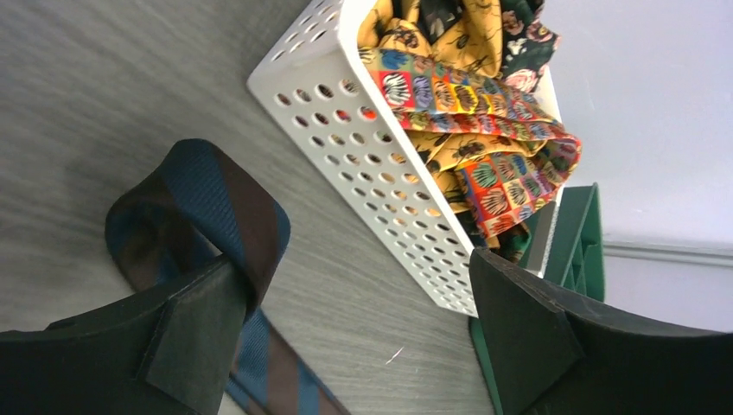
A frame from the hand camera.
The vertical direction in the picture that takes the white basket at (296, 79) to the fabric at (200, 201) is down.
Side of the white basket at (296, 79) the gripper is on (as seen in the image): right
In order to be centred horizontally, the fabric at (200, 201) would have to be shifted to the right.
